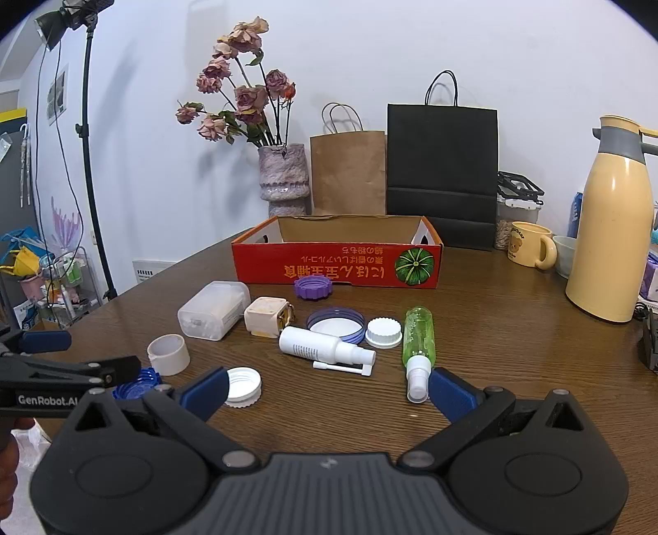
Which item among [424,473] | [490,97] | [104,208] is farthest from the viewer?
[104,208]

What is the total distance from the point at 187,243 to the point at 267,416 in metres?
1.041

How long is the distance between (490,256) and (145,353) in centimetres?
66.0

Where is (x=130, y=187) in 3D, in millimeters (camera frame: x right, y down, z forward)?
(-892, -489, 1087)

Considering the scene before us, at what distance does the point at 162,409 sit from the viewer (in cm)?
6.8

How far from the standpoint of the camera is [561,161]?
56.7 centimetres

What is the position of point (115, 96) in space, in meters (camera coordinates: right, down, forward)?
(-0.988, -0.923, 0.909)

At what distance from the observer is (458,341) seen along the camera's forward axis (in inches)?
13.01

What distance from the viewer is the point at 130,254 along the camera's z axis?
4.122 ft

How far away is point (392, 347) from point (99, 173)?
1632 millimetres

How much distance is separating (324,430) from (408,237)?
513 millimetres

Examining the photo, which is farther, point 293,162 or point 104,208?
point 104,208

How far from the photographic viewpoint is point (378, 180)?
70.6 centimetres

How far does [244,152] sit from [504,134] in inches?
29.99

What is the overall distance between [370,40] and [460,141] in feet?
1.282

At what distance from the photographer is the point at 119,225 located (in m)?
1.211

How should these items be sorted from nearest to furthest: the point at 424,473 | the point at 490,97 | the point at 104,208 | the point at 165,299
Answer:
the point at 424,473
the point at 165,299
the point at 490,97
the point at 104,208

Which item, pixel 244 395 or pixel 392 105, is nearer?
pixel 244 395

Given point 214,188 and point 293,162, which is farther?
point 214,188

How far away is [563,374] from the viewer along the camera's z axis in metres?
0.253

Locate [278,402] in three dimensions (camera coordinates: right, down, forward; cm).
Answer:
(-4.6, 9.3, 25.7)

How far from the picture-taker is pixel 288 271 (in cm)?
48.1

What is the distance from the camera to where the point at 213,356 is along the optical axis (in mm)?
321
